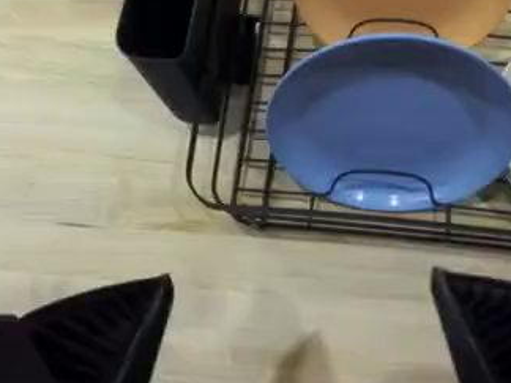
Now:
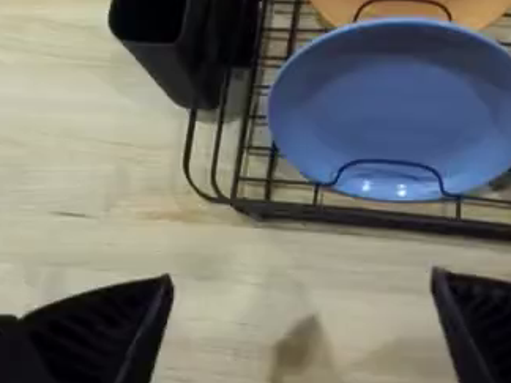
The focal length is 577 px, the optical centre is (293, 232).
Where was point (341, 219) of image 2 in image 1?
[336, 227]
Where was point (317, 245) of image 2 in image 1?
[313, 253]
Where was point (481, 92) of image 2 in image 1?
[468, 104]
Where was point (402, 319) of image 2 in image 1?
[396, 325]
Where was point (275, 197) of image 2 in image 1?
[273, 205]
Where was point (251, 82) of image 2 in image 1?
[250, 98]
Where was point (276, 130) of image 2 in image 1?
[274, 142]
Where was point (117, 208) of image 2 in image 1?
[120, 219]
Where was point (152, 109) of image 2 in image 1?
[154, 124]
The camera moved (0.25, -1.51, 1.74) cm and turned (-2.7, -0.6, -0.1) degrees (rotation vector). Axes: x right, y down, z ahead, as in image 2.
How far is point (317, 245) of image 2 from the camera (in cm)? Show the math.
In image 1: (313, 253)
Lens distortion: small
Without the rotation = (313, 253) rotated by (2.7, 0.6, 0.1) degrees = (319, 226)
Disparity in y = 226 - 245 = -19 px
Pixels from centre = 226 - 232 = -6 px
Depth = (focal length * move down - pixels from centre * move ahead) / disparity = (577 * (-1.51) - (-6) * 1.74) / (-19) = (-871.27 - (-10.44)) / (-19) = -860.83 / (-19) = 45.3 cm
